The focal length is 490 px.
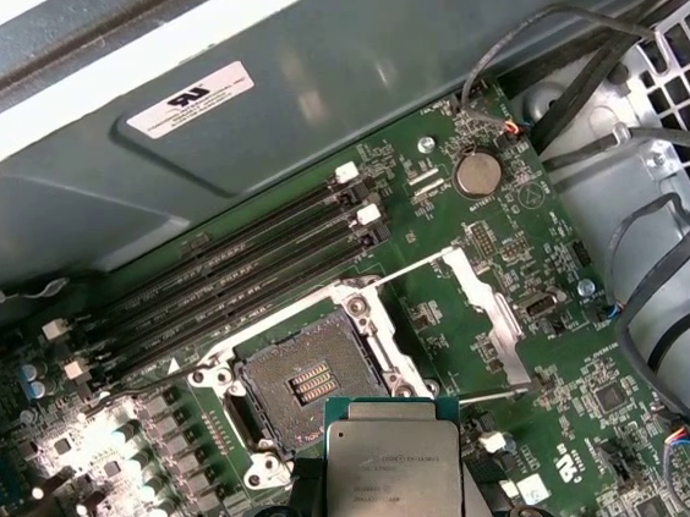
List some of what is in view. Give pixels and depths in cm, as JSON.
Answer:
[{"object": "coin battery", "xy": [477, 172], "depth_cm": 22.1}, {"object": "cpu cover", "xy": [492, 320], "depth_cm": 22.3}]

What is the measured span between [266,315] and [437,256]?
8.7cm

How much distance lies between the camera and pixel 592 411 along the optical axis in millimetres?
223

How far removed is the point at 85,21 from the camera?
0.263 ft

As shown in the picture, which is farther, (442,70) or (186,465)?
(186,465)

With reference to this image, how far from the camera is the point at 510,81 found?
24.1cm

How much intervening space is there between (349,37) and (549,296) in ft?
0.482

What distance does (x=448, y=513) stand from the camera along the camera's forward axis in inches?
5.45

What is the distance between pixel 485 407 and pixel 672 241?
124mm

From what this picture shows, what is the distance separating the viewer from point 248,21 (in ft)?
0.264

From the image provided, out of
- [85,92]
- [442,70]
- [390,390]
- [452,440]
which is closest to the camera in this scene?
[85,92]

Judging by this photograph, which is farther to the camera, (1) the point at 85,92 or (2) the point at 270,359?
(2) the point at 270,359

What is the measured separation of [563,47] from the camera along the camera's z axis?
240mm

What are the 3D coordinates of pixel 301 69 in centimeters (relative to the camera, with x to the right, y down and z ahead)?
(-1.2, -5.2, 13.4)

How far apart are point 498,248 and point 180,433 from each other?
0.172 m

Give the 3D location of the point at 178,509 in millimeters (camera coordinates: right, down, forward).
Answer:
(-80, 121, 230)

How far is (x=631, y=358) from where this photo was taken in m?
0.213

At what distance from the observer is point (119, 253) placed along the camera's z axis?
22.5 cm
